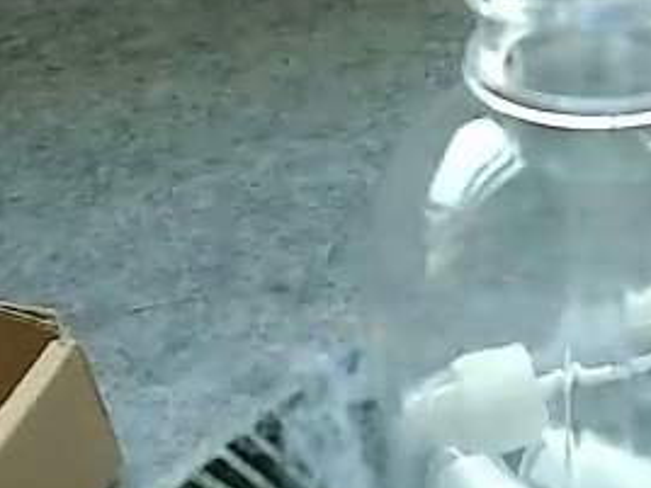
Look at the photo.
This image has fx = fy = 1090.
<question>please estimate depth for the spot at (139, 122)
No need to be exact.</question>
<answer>I'd estimate 34 centimeters.</answer>
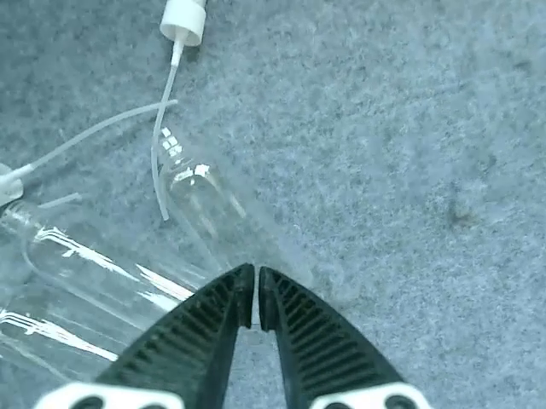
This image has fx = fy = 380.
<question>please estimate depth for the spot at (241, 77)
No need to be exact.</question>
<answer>I'd estimate 23 centimeters.</answer>
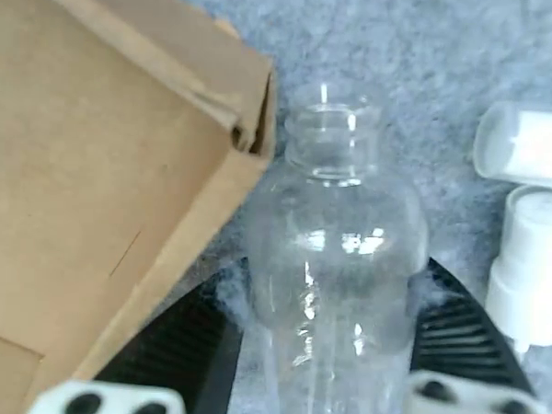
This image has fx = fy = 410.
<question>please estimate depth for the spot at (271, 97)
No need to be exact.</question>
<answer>I'd estimate 8 centimeters.</answer>
